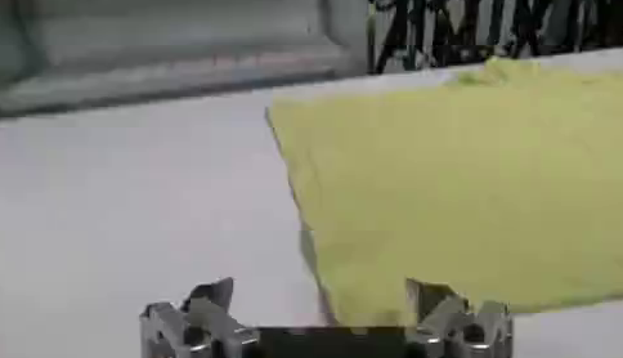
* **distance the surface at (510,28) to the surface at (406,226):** 55 inches.
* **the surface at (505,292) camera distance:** 10 inches.
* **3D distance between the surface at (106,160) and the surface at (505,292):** 17 inches.
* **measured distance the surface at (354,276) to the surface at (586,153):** 11 inches.
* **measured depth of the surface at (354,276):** 11 inches.
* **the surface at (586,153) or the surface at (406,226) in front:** The surface at (406,226).
